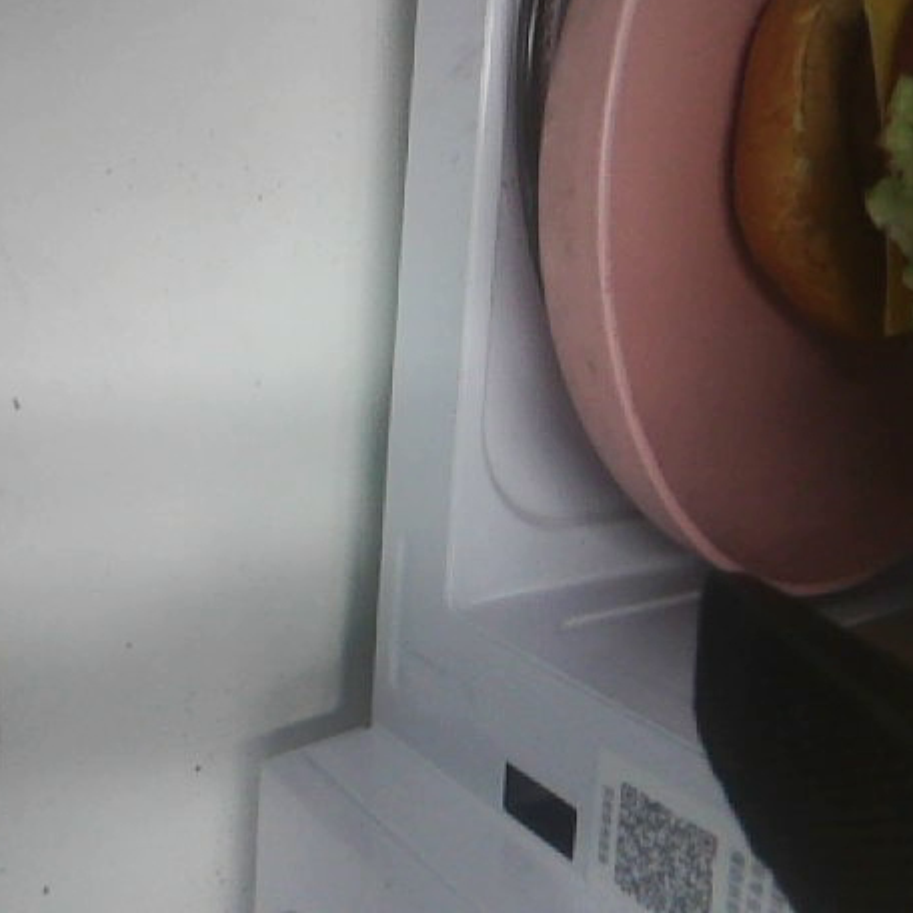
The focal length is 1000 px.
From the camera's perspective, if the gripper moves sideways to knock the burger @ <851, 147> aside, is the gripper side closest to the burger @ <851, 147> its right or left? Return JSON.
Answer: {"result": "right"}
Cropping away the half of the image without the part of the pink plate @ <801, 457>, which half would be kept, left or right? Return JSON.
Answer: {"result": "right"}
